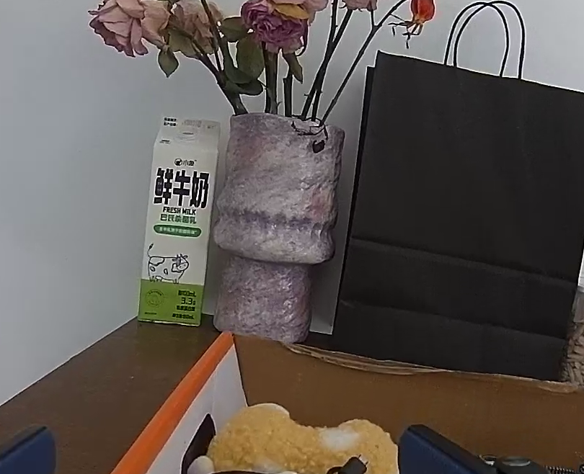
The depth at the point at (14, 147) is 28 inches.
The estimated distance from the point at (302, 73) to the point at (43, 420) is 15 inches.
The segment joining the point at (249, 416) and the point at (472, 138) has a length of 16 inches.
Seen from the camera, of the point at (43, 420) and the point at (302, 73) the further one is the point at (302, 73).
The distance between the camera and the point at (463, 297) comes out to 21 inches.
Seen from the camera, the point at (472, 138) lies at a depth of 21 inches.
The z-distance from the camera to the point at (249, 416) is 10 inches.
